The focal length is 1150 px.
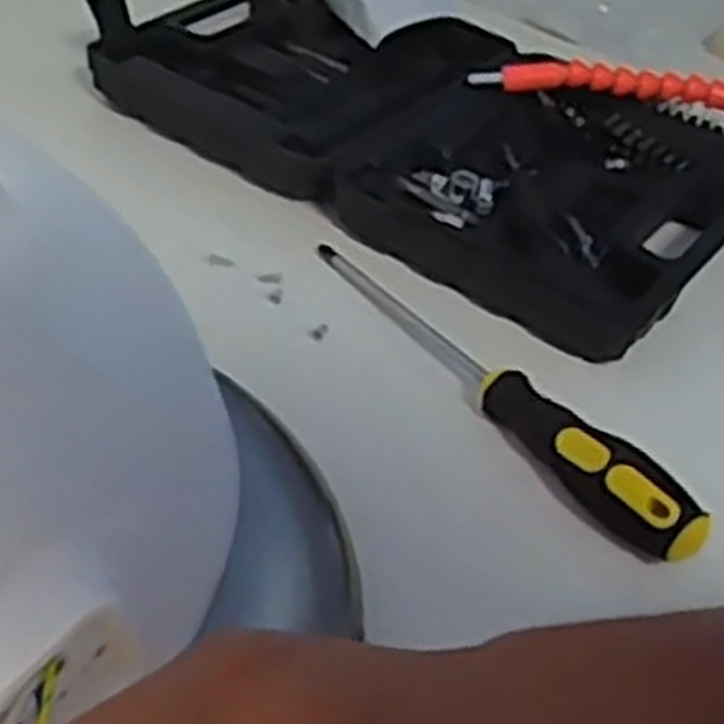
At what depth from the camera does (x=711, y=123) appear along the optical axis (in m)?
0.678

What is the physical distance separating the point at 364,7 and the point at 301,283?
249 millimetres

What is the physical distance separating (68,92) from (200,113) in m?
0.088

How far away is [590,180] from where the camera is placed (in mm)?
637

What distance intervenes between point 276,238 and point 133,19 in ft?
0.614

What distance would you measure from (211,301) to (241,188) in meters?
0.098

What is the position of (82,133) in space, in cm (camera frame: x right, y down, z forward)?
(-15.7, -12.8, 63.3)

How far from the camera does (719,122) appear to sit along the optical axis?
0.675 metres

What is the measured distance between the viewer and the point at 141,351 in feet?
0.986

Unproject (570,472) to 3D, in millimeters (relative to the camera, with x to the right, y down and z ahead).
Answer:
(80, 43, 456)

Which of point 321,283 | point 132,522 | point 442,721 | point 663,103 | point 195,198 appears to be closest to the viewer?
point 442,721

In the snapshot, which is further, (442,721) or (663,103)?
(663,103)

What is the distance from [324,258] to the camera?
22.27 inches

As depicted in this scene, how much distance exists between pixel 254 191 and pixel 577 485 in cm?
24.9

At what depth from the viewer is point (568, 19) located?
830 millimetres

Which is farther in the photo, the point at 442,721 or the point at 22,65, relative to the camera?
the point at 22,65

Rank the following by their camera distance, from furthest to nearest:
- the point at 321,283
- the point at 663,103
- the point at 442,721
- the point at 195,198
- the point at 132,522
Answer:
the point at 663,103, the point at 195,198, the point at 321,283, the point at 132,522, the point at 442,721

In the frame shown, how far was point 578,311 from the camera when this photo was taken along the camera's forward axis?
1.739 ft

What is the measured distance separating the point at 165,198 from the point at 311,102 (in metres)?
0.112

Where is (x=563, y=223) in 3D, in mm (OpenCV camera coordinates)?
(99, -69, 586)

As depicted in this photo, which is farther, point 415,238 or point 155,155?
point 155,155

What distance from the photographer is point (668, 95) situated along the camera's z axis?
674 mm

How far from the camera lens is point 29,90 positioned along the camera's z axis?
65.7cm
